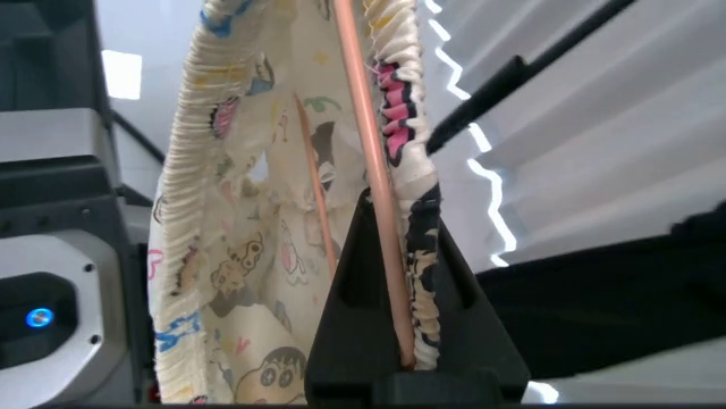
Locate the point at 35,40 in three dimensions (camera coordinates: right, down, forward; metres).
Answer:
(-0.319, -0.161, 0.354)

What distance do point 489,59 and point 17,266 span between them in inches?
66.76

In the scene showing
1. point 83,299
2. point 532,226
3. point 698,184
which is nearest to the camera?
point 83,299

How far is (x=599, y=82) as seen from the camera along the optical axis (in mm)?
1187

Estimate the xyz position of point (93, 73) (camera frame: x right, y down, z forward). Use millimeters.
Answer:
(-272, -134, 368)

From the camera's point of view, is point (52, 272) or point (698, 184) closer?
point (52, 272)

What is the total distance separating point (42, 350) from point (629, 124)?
140.9cm

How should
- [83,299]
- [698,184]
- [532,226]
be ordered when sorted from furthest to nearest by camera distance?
[532,226]
[698,184]
[83,299]

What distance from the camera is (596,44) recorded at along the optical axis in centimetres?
118.1

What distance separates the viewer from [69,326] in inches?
12.13

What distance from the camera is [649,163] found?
106.6 cm

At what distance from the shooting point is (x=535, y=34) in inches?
54.55

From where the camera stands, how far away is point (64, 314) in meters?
0.311

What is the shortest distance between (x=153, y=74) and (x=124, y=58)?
0.280ft

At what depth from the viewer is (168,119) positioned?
1054 millimetres

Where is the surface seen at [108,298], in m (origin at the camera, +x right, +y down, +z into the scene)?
(-0.223, 0.082, 0.319)

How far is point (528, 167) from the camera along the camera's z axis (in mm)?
1459

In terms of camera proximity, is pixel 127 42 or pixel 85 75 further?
pixel 127 42

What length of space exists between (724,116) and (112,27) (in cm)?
166.6

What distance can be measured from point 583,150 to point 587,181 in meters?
0.106

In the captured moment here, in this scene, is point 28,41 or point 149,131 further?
point 149,131

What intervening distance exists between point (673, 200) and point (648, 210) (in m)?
0.072

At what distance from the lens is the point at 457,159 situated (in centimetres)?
152.5
